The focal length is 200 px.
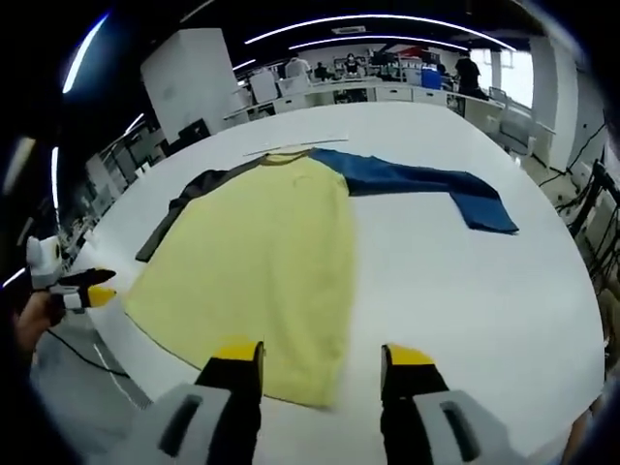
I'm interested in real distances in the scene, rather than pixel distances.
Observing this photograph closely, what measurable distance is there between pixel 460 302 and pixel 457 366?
6.0 cm

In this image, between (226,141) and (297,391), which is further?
(226,141)

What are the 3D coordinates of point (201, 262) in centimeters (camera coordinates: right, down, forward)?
(-16.3, 1.7, 24.9)

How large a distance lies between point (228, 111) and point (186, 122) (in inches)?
26.11

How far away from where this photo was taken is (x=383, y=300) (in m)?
0.17

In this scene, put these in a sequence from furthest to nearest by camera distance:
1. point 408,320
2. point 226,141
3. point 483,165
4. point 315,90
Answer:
point 315,90 > point 226,141 > point 483,165 > point 408,320

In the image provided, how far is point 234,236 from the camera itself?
0.27 meters

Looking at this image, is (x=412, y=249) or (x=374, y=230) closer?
(x=412, y=249)

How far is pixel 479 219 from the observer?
200mm

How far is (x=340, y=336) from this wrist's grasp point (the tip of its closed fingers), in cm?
3.1

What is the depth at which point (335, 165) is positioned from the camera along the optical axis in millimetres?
339

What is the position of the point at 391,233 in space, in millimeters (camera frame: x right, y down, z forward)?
(83, -18, 220)

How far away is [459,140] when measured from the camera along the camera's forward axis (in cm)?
37.4

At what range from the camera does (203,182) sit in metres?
0.41

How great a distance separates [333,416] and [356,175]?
29.3cm

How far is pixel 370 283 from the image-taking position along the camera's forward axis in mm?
186

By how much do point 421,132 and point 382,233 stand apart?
0.41 meters

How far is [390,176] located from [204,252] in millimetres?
296

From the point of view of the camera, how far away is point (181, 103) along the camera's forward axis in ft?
5.81

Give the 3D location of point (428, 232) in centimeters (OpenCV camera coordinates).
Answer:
(12.6, -1.9, 21.0)

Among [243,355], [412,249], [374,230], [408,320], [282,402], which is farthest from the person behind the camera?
[374,230]

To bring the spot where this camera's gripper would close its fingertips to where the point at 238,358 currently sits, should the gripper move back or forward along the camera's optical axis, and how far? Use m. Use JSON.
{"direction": "back", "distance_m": 0.046}

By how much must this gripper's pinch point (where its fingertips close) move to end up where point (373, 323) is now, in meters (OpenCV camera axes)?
(0.035, 0.006, 0.032)

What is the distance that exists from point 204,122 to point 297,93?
128.0 cm

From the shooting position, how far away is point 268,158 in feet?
1.40

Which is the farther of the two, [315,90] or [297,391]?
[315,90]

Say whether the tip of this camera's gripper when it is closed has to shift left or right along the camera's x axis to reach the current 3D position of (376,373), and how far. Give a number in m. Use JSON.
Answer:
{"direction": "right", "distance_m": 0.033}
